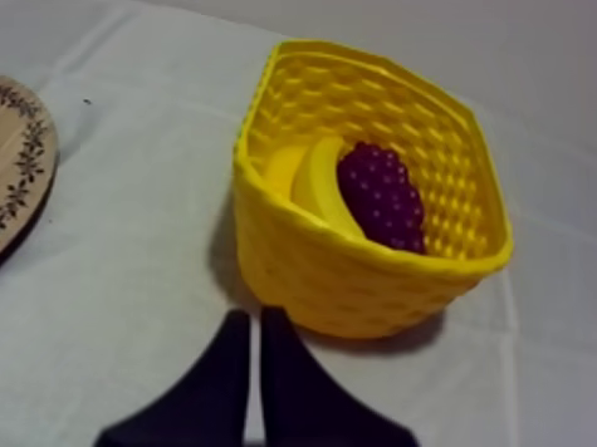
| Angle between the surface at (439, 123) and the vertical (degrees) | 11 deg |
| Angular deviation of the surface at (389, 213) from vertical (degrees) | 68 deg |
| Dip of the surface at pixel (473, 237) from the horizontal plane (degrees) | 79 deg |
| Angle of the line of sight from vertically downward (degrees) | 46 deg |
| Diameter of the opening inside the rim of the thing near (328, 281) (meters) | 0.218 m |
